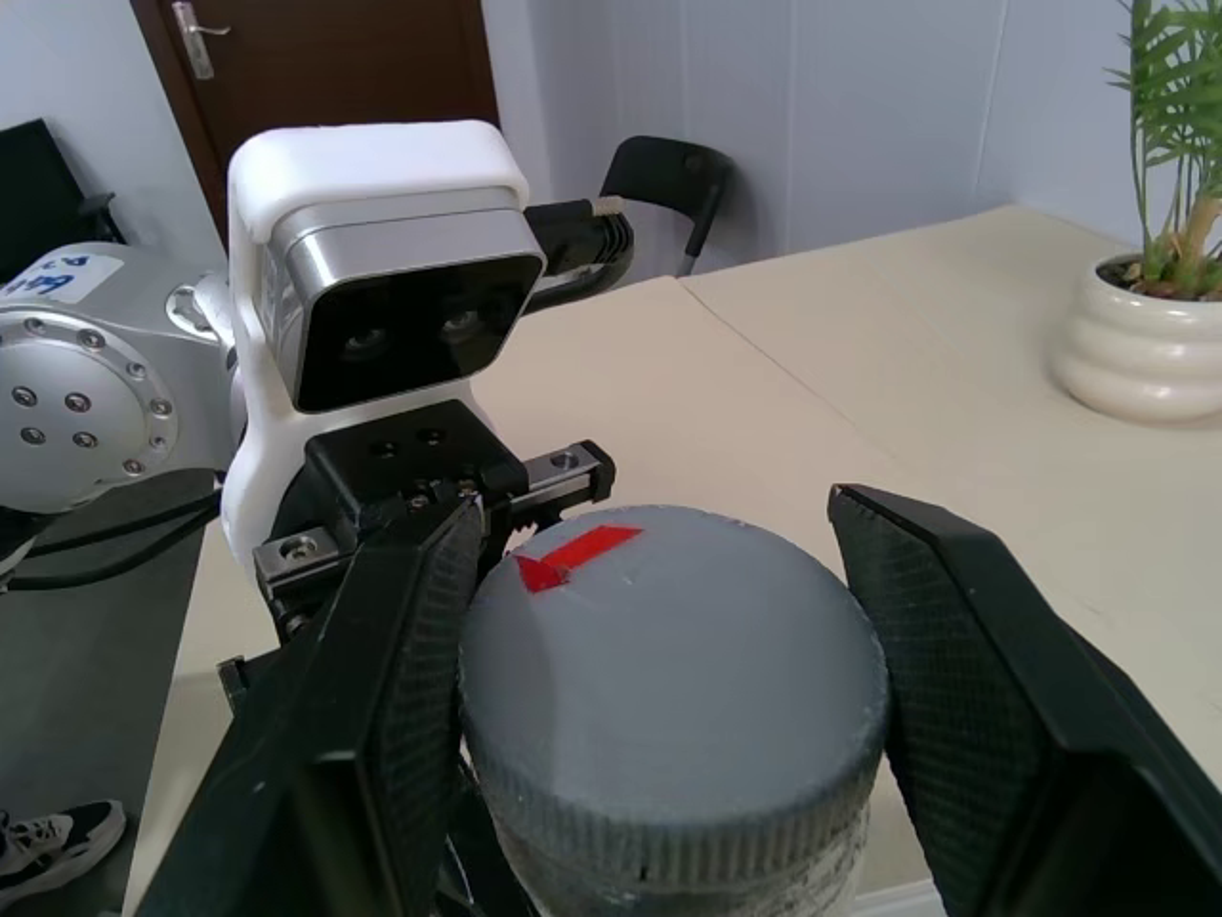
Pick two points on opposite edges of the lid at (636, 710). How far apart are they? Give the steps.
Actual span ~ 4.3 cm
Endpoints: (461, 710), (886, 710)
Apparent span = 886 - 461 = 425 px
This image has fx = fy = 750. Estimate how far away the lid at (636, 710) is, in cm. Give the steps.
Distance from the camera = focal length * actual span / apparent span = 750 * 4.3 / 425 = 7.6 cm
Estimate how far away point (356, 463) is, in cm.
14.8
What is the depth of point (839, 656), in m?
0.078
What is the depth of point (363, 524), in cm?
13.7
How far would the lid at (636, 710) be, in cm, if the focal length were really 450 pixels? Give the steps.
Distance from the camera = focal length * actual span / apparent span = 450 * 4.3 / 425 = 4.6 cm
